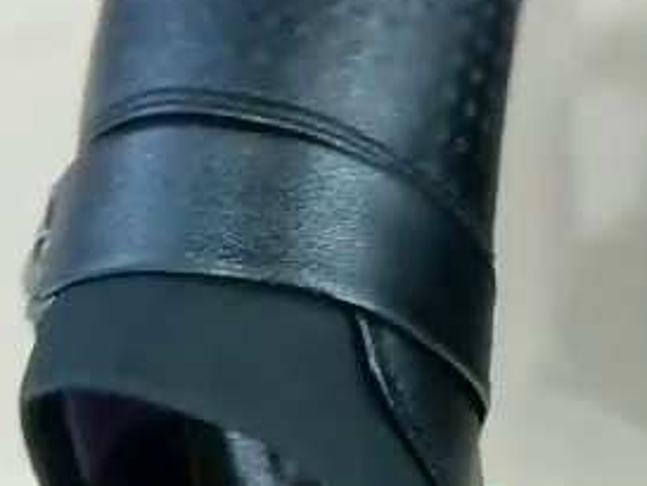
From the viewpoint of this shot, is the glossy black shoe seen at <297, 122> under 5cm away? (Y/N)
N
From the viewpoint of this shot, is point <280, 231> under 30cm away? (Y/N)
Y
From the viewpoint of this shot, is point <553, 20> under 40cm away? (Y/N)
Y
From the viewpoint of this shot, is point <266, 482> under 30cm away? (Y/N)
Y
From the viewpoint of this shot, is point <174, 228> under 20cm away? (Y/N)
Y
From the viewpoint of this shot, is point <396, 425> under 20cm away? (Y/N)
Y
